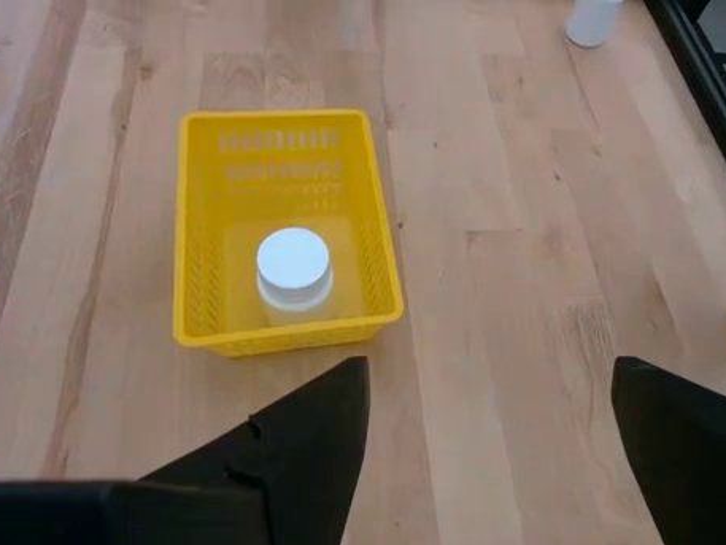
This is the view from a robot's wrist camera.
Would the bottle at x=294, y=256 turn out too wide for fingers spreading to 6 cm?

No

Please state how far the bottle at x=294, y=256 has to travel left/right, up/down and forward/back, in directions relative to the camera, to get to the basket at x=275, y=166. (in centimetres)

Left 3.7 cm / up 6.6 cm / forward 8.5 cm

